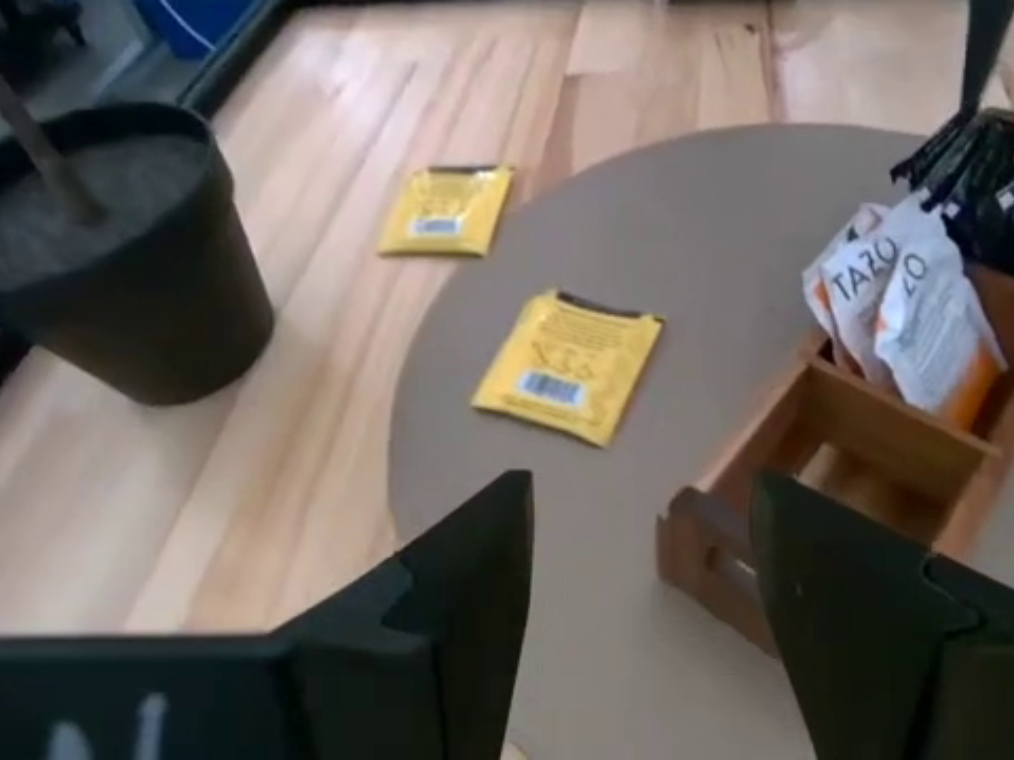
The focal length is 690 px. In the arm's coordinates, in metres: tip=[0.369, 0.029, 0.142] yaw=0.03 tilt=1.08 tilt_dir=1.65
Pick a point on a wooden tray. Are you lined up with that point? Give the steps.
Wooden tray: at (911, 471)
Spot straight below the gripper: (659, 750)
Offset right in the image ~ 0.095 m
Offset up in the image ~ 0.081 m
Image right, in the arm's axes = (cos(yaw), sin(yaw)) = (cos(0.03), sin(0.03)) = (1.000, 0.030)
Image up, in the arm's axes = (-sin(yaw), cos(yaw)) = (-0.030, 1.000)
Move = offset right * image right + offset up * image up = 0.095 * (1.000, 0.030) + 0.081 * (-0.030, 1.000) = (0.093, 0.084) m
Target = tip + move = (0.369, 0.029) + (0.093, 0.084) = (0.462, 0.113) m
Distance to move = sqrt(0.093**2 + 0.084**2) = 0.125 m
Lined up (within 0.02 m)? 0.125 >= 0.02, so no
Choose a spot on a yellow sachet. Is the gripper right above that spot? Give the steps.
Yellow sachet: at (560, 381)
Spot straight below the gripper: (659, 750)
Offset right in the image ~ -0.034 m
Offset up in the image ~ 0.145 m
Image right, in the arm's axes = (cos(yaw), sin(yaw)) = (cos(0.03), sin(0.03)) = (1.000, 0.030)
Image up, in the arm's axes = (-sin(yaw), cos(yaw)) = (-0.030, 1.000)
Move = offset right * image right + offset up * image up = -0.034 * (1.000, 0.030) + 0.145 * (-0.030, 1.000) = (-0.038, 0.144) m
Target = tip + move = (0.369, 0.029) + (-0.038, 0.144) = (0.331, 0.173) m
Distance to move = sqrt((-0.038)**2 + 0.144**2) = 0.149 m
Lined up (within 0.02 m)? 0.149 >= 0.02, so no
